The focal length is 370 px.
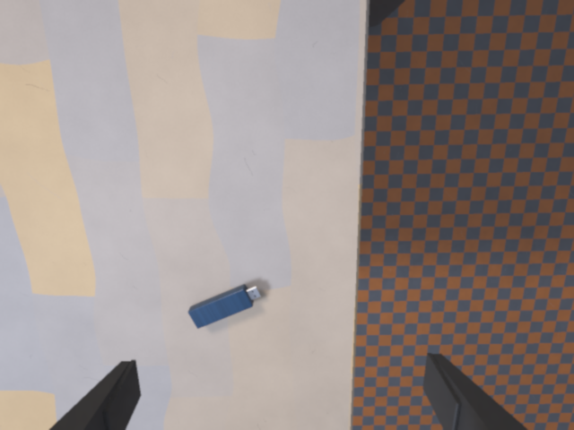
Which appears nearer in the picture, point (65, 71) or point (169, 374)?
point (65, 71)

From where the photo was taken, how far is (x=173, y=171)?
0.742 feet

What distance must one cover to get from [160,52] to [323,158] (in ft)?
0.361

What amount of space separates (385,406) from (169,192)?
1315 millimetres

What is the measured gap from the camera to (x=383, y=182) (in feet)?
3.494

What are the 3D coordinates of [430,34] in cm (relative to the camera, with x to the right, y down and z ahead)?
(36.9, -46.6, 95.8)

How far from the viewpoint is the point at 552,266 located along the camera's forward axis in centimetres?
113.9

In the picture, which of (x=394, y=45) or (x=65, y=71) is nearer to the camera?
(x=65, y=71)

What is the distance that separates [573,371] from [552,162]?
0.729 meters

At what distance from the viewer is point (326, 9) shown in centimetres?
20.2

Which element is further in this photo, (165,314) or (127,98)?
(165,314)

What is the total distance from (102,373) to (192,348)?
69 millimetres

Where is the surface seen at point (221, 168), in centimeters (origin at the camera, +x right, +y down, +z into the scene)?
(-4.0, -2.8, 22.6)

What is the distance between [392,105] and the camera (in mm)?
1007

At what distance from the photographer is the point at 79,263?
243 millimetres

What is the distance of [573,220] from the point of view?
109.8 centimetres

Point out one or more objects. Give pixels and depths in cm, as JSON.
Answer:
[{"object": "plug", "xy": [223, 305], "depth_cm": 24.2}]

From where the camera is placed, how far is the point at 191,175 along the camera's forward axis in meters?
0.227
